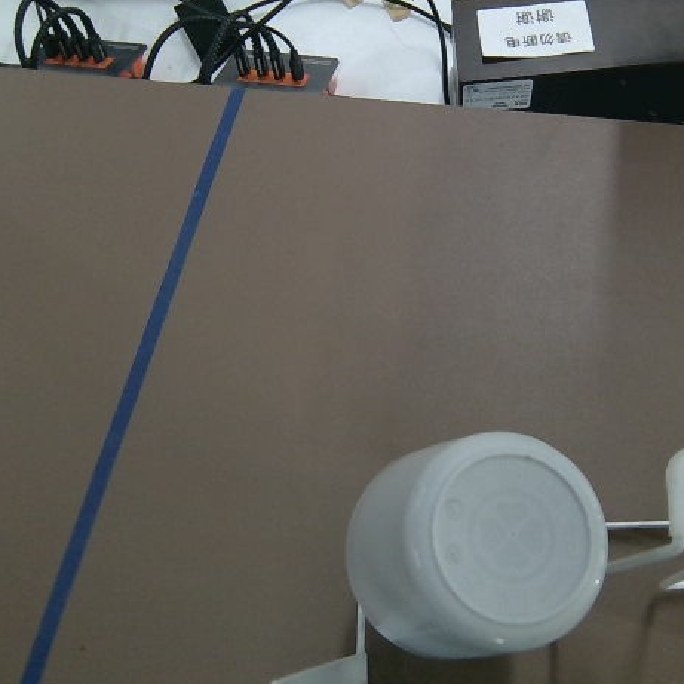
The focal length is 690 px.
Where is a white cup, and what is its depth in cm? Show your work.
Location: (477, 542)
Edges: (459, 440), (493, 655)
Span in the image = sqrt((493 - 459)**2 + (655 - 440)**2) = 218 px
Real span ~ 5.6 cm
Depth = focal length * real span / span in the image = 690 * 5.6 / 218 = 17.7 cm
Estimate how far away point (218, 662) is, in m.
0.323
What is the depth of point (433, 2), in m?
0.589
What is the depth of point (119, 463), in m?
0.365
